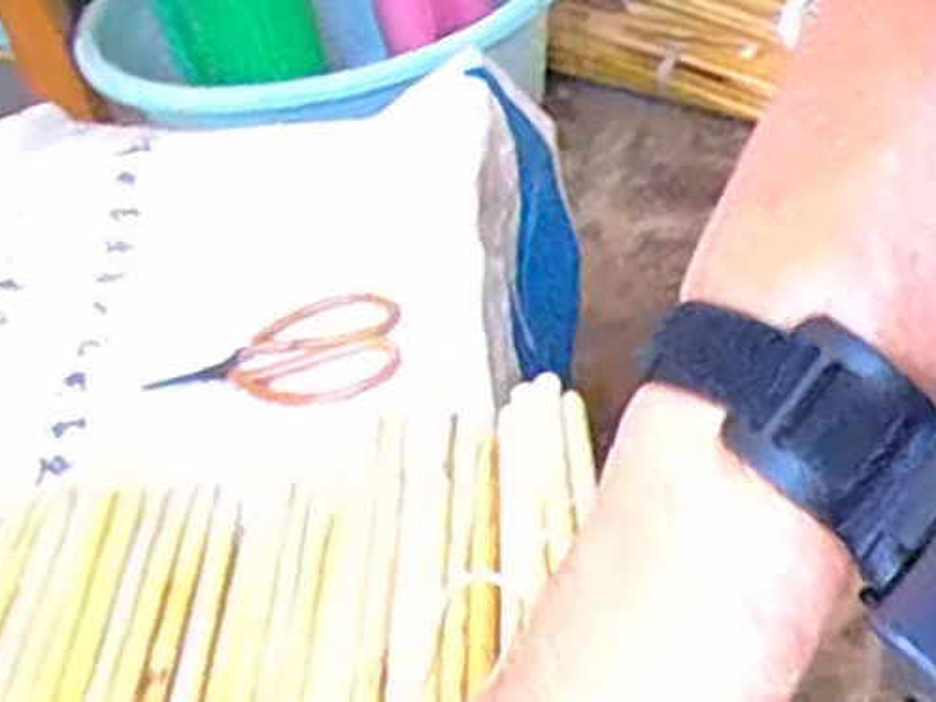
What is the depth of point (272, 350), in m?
0.59
